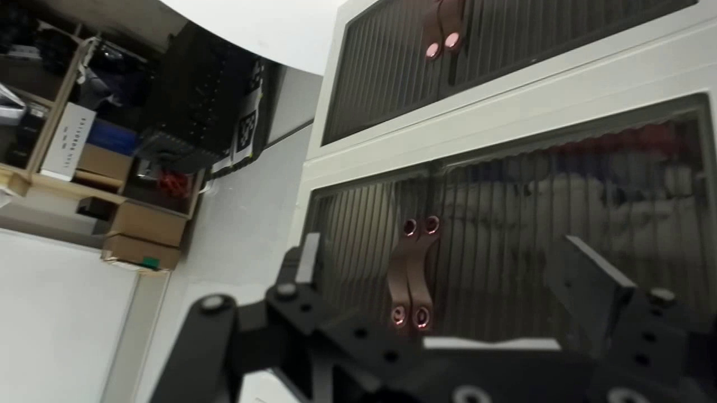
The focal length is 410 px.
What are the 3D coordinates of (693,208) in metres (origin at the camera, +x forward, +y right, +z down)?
(0.221, 0.179, 0.004)

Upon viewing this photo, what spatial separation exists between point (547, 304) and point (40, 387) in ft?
8.569

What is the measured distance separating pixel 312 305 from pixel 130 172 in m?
2.329

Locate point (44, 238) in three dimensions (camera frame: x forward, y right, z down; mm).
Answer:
(2055, -1571, 185)

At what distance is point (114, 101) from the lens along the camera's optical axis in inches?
84.45

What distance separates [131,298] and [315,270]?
2581mm

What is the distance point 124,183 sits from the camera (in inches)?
80.60

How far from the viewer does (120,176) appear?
2016 mm

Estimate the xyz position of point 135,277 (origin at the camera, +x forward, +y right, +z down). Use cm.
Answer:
(233.0, -126.4, 43.2)

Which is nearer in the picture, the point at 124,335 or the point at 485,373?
the point at 485,373

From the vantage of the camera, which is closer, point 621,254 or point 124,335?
point 621,254

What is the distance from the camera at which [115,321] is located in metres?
2.261

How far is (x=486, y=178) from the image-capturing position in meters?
0.326

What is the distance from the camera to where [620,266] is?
0.238m

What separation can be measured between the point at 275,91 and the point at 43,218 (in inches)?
52.46

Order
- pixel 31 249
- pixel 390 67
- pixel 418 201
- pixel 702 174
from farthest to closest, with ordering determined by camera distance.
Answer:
pixel 31 249
pixel 390 67
pixel 418 201
pixel 702 174

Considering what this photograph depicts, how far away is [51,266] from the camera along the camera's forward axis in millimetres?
2093

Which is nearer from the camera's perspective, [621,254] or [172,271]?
[621,254]

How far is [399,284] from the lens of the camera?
1.138 feet

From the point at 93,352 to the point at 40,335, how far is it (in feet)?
0.857

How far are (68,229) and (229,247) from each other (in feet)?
3.123

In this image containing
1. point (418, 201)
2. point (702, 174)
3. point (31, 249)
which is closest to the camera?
point (702, 174)

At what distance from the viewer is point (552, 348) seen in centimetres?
9.8
